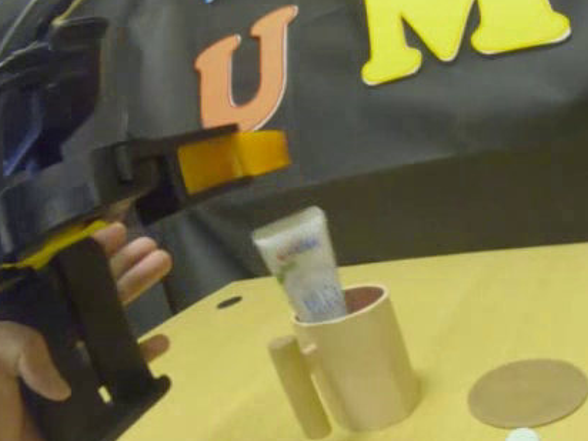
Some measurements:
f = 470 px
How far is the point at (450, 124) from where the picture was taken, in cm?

67.5 centimeters

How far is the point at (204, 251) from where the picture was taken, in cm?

117.1 centimeters

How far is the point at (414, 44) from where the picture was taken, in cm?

70.7 centimeters

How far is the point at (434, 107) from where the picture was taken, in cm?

69.0 centimeters

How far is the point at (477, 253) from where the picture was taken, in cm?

68.8 centimeters

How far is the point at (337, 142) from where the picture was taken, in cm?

82.9 centimeters

